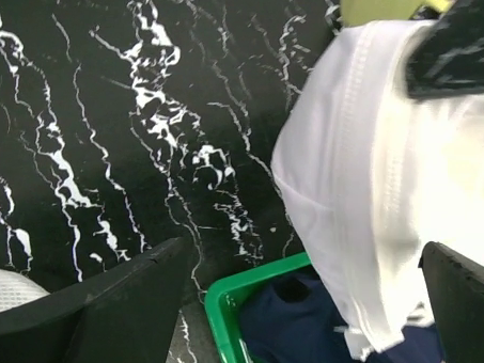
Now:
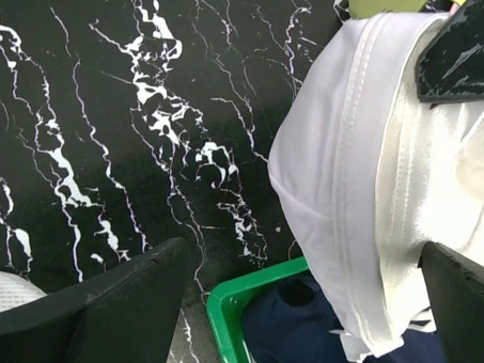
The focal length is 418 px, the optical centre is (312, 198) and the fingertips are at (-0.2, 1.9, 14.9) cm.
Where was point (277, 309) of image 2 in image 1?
[272, 305]
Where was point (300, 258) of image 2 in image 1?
[296, 256]
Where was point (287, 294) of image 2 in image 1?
[283, 290]
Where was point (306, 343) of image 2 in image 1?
[300, 337]
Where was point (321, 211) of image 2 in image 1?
[322, 203]
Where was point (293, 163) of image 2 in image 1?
[295, 160]
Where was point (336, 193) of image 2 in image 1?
[336, 185]
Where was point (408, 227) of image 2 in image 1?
[401, 219]
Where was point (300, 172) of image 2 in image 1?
[303, 167]
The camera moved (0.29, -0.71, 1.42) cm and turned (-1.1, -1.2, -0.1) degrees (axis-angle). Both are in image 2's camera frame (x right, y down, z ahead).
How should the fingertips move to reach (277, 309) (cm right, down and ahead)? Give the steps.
In image 1: (272, 305)
Lens distortion: small
With the camera's turn undone = (272, 305) rotated by (1.1, 1.2, 0.1) degrees = (281, 296)
Shift in y = 296 − 309 = -13 px
Pixels from centre = 296 − 198 = 98 px
Depth = (focal length × move down − pixels from centre × move ahead) ÷ shift = (418 × (-0.71) − 98 × 1.42) ÷ (-13) = (-296.78 − 139.16) ÷ (-13) = -435.94 ÷ (-13) = 33.5 cm
Right of the camera = (x − centre x) × depth ÷ focal length = (277 − 312) × 33.5 ÷ 418 = -2.8 cm
Down from the camera = (y − centre y) × depth ÷ focal length = (309 − 198) × 33.5 ÷ 418 = 8.9 cm
Offset = (right, down, depth) − fingertips = (-2.8, 8.9, 33.5) − (-0.2, 1.9, 14.9) = (-2.6, 7.0, 18.6) cm
Between the fingers? no
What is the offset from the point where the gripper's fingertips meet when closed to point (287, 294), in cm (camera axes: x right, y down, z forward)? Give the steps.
In image 1: (283, 290)
Lens distortion: small, but the parallax is too slight for a reliable depth
Depth ≈ 34.8 cm
Right of the camera = (x − centre x) × depth ÷ focal length = (287 − 312) × 34.8 ÷ 418 = -2.1 cm
Down from the camera = (y − centre y) × depth ÷ focal length = (294 − 198) × 34.8 ÷ 418 = 8.0 cm
Offset = (right, down, depth) − fingertips = (-2.1, 8.0, 34.8) − (-0.2, 1.9, 14.9) = (-1.9, 6.1, 19.9) cm
Between the fingers? no
